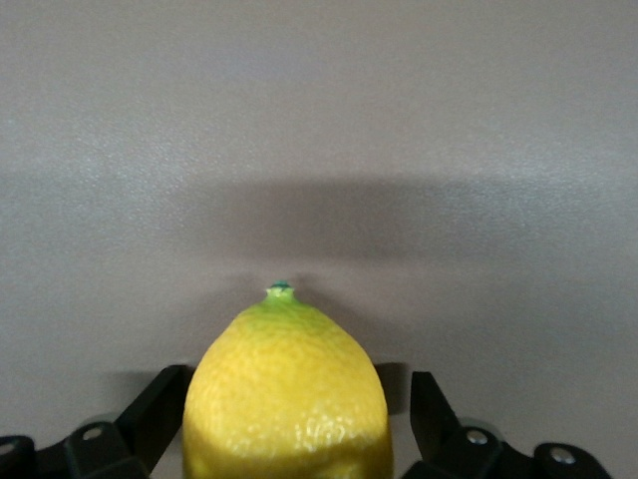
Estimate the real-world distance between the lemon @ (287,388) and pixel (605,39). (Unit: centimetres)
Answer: ~16.6 centimetres
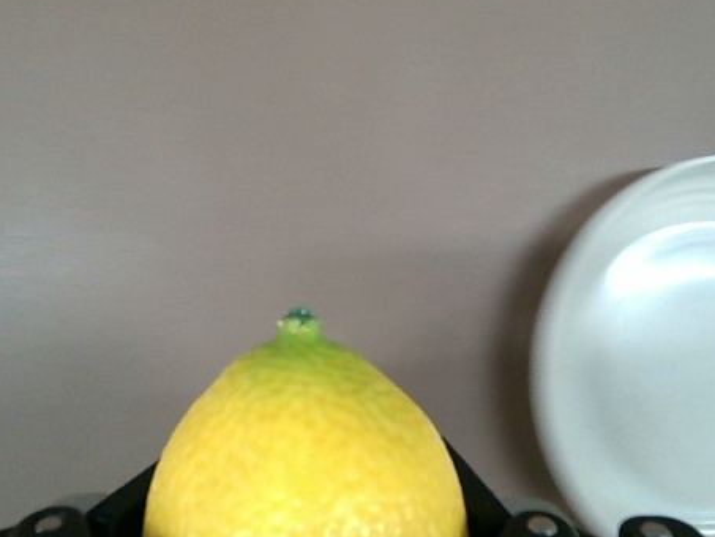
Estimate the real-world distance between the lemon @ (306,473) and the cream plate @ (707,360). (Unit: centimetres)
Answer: ~25.8 centimetres
